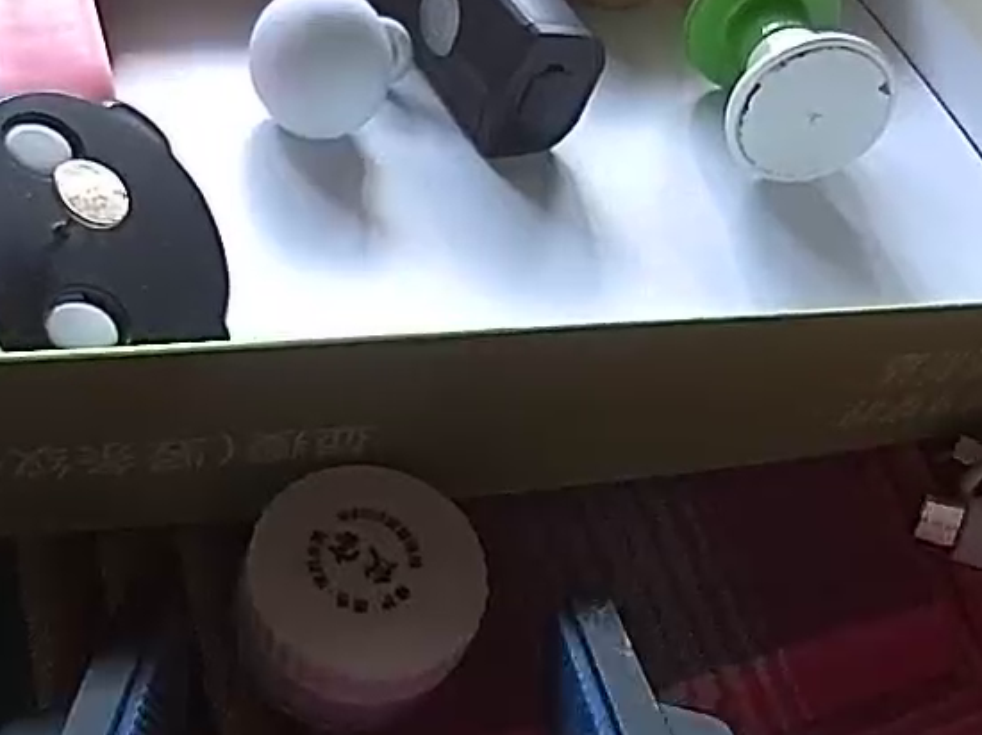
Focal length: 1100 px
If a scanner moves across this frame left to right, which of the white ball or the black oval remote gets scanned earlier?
the black oval remote
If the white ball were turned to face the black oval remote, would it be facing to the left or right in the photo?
left
